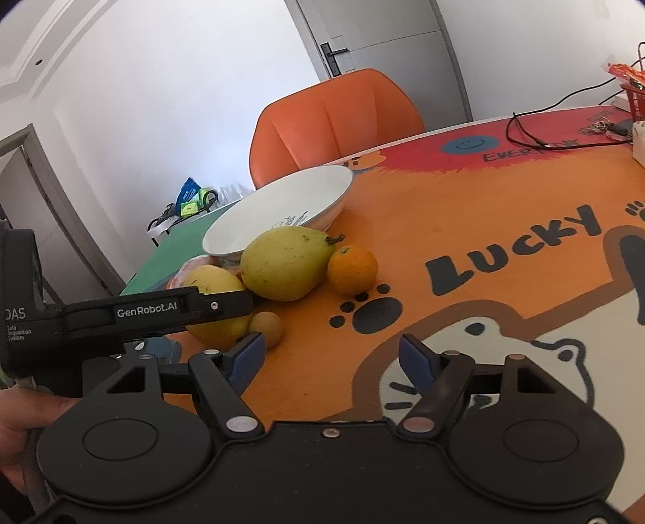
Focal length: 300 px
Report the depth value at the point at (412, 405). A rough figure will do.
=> about 14 centimetres
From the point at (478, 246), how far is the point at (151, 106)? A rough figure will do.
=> about 231 centimetres
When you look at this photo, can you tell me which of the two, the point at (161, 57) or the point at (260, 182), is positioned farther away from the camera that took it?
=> the point at (161, 57)
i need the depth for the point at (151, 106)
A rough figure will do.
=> about 166 centimetres
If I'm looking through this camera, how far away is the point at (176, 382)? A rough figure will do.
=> about 8 centimetres
